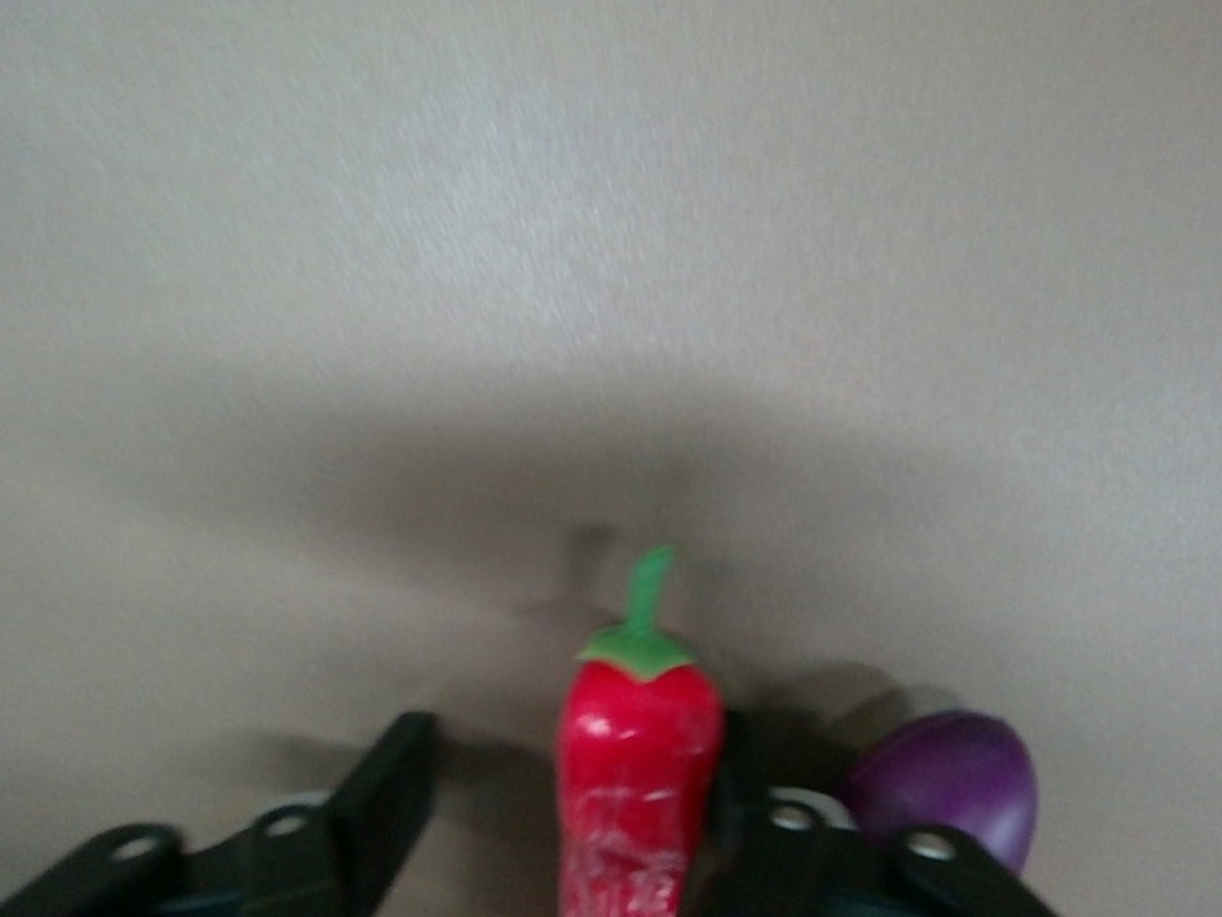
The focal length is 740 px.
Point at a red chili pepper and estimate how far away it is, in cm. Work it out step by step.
Position in the image: (638, 776)
Edges: (558, 732), (724, 732)
Span in pixels = 724 - 558 = 166 px
Real span ≈ 3.0 cm
Depth = focal length · real span / span in pixels = 740 · 3.0 / 166 = 13.4 cm
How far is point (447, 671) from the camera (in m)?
0.147
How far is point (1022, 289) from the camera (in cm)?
14.2
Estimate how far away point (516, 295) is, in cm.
13.6
